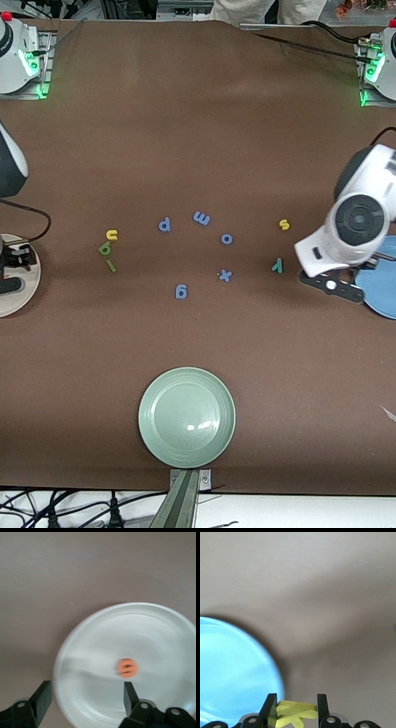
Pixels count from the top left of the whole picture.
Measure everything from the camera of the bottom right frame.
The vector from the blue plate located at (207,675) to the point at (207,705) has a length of 53 mm.
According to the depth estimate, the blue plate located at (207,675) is 282 mm from the camera.
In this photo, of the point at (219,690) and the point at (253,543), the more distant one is the point at (219,690).
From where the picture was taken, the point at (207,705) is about 299 mm away.
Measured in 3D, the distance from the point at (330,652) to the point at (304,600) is 75 mm.
